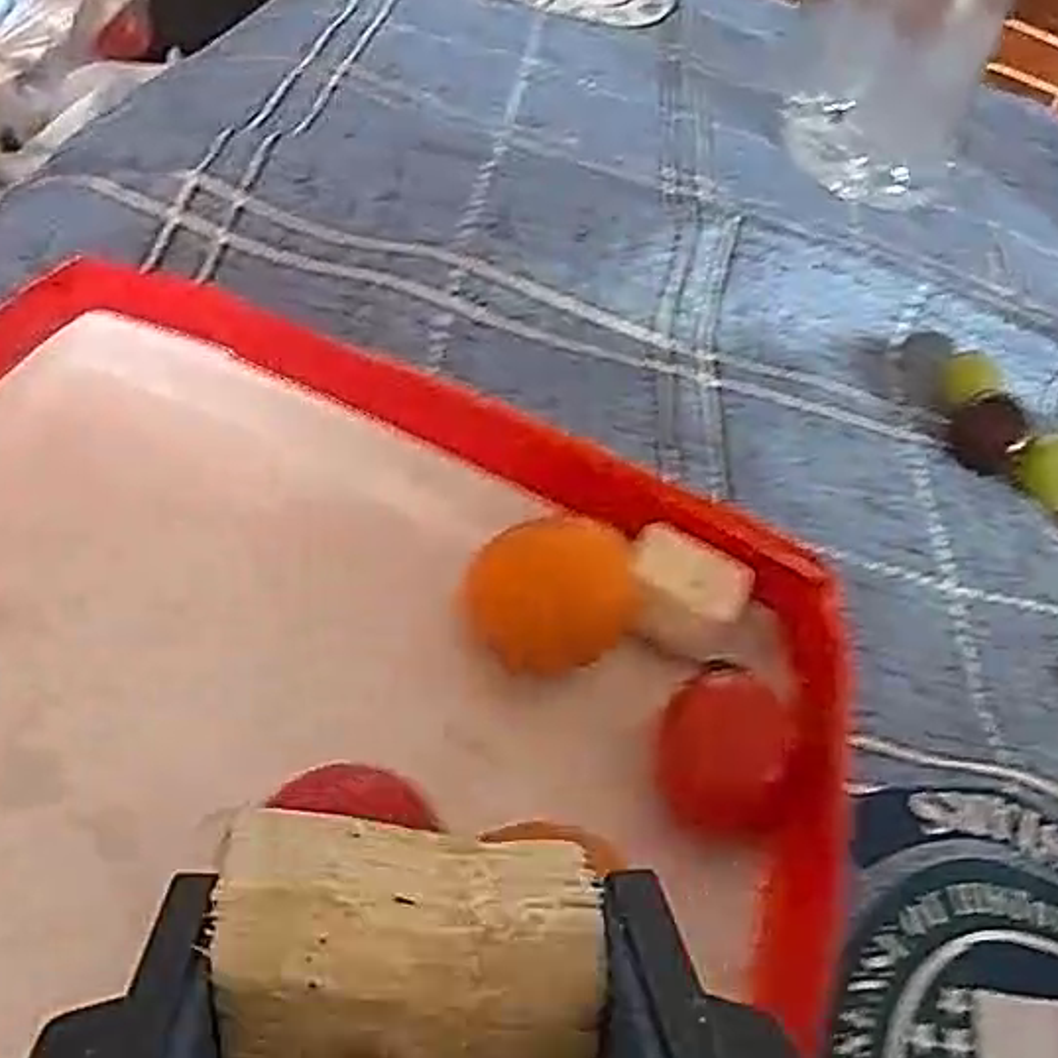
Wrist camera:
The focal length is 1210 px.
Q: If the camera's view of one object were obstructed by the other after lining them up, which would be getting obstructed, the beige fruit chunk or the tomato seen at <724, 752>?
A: The tomato
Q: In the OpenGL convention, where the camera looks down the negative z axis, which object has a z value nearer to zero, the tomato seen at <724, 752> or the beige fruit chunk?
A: The beige fruit chunk
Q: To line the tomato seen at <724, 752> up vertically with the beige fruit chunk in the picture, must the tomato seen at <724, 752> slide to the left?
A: Yes
